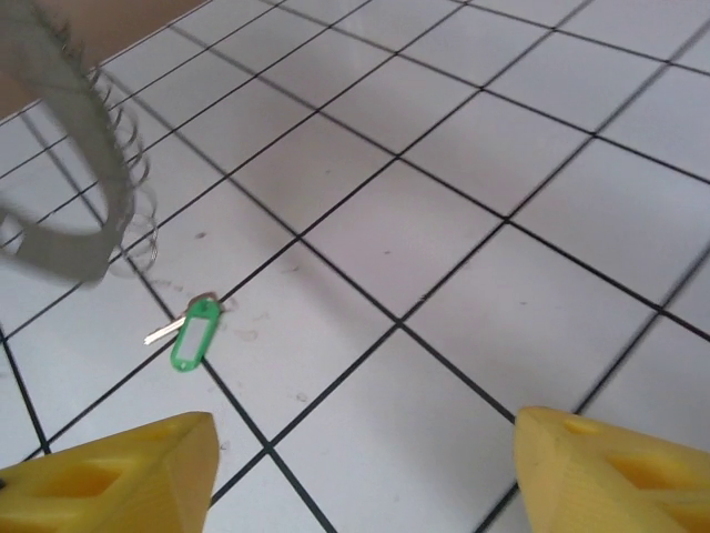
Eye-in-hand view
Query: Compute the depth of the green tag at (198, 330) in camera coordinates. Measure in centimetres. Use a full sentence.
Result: The distance between the lens and the green tag at (198, 330) is 28.1 centimetres.
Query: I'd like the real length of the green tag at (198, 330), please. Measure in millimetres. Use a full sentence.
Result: Based on the photo, the length of the green tag at (198, 330) is estimated at 49 millimetres.
